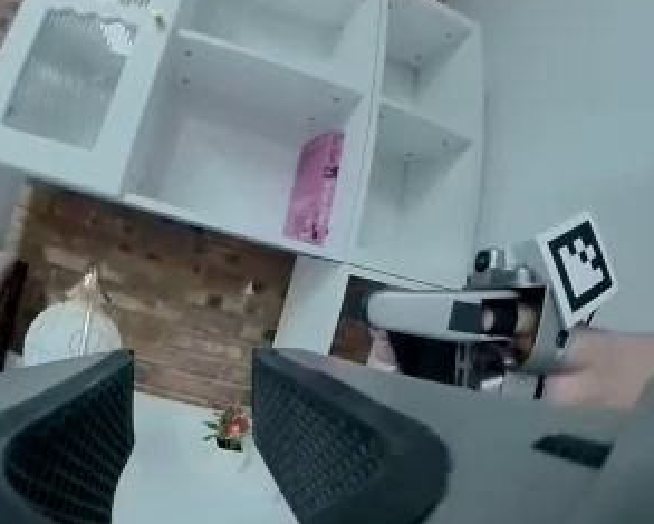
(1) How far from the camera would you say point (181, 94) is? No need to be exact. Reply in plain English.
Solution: The camera sees point (181, 94) at a depth of 27 inches.
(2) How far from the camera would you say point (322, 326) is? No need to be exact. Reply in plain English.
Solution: The camera sees point (322, 326) at a depth of 26 inches.
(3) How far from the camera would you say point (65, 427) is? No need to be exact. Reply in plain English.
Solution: The camera sees point (65, 427) at a depth of 3 inches.
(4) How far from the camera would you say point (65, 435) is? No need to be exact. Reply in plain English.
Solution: The camera sees point (65, 435) at a depth of 3 inches.
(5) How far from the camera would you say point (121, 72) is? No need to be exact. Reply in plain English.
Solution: The camera sees point (121, 72) at a depth of 16 inches.
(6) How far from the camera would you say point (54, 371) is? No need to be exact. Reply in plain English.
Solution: The camera sees point (54, 371) at a depth of 3 inches.
